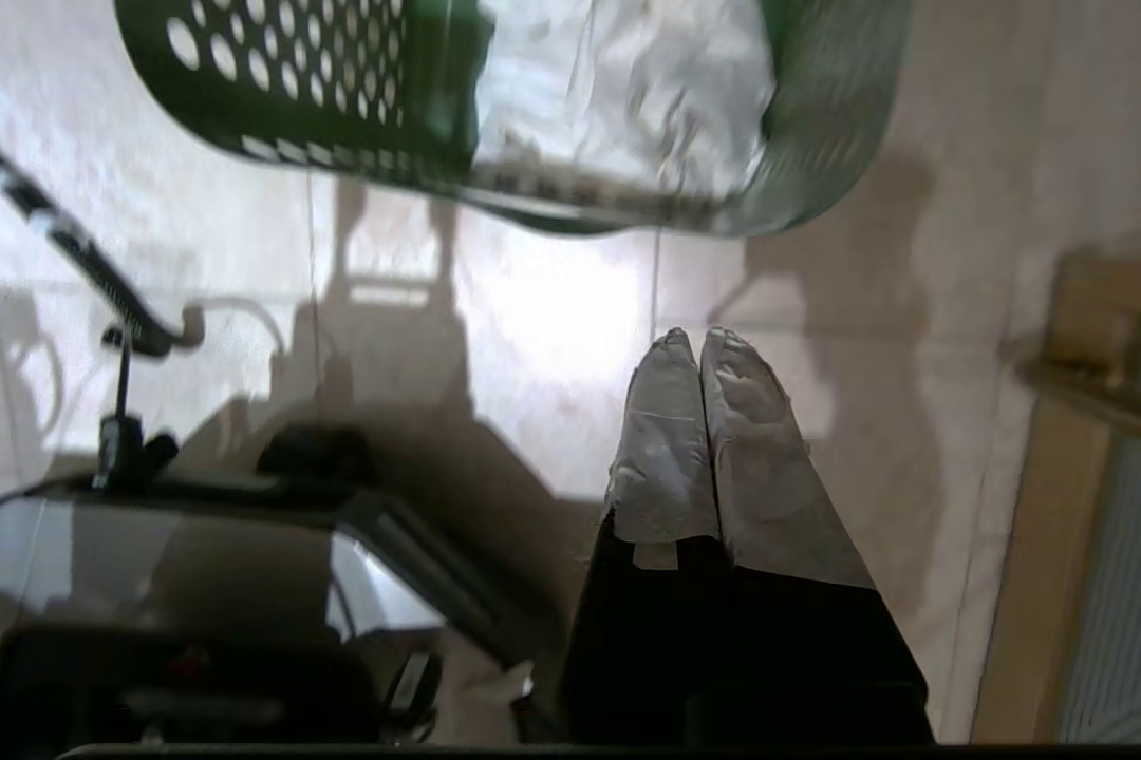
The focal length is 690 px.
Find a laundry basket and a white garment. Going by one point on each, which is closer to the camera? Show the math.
Laundry basket: pixel (312, 82), depth ≈ 45.8 cm
White garment: pixel (625, 82), depth ≈ 54.6 cm
Compare the depths: 45.8 < 54.6
Answer: laundry basket
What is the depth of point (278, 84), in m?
0.424
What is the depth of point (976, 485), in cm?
66.8
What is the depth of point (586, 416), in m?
0.663
